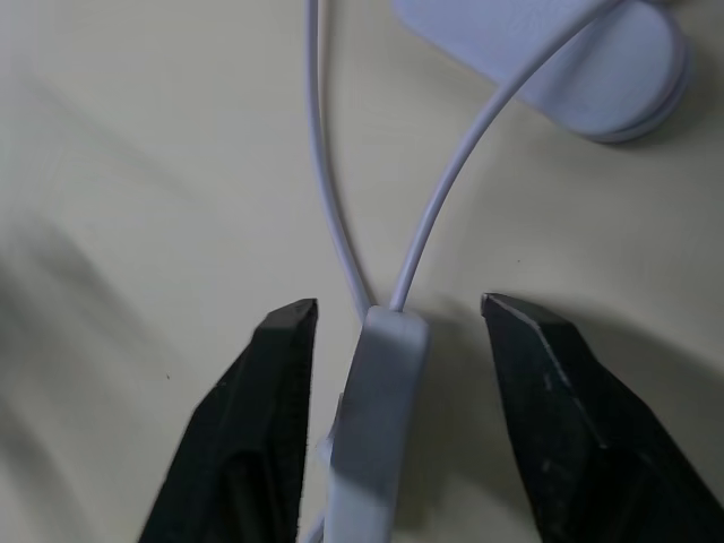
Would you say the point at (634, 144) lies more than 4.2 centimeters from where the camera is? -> Yes.
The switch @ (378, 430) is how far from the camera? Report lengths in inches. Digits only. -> 3.6
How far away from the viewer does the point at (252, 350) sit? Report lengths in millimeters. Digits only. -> 75
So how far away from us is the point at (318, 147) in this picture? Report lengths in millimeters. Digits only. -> 141
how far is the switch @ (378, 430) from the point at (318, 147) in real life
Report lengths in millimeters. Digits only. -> 89
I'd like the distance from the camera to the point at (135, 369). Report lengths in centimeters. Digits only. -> 17.1
